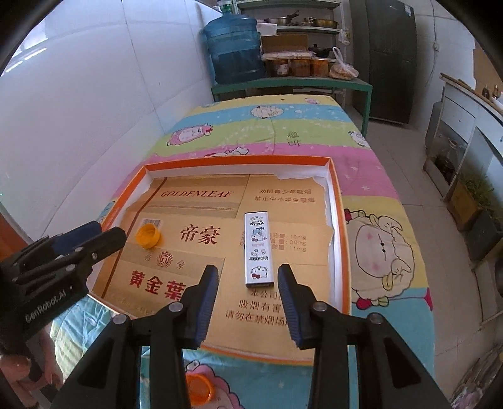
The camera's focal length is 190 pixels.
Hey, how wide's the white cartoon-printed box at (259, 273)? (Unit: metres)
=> 0.025 metres
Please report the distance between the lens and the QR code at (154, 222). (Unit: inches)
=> 9.2 inches
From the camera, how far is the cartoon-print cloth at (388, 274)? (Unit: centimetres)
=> 15.2 centimetres
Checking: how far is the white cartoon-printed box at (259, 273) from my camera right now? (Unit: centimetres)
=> 16.6 centimetres
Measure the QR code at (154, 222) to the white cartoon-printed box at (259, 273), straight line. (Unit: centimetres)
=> 15.7 centimetres
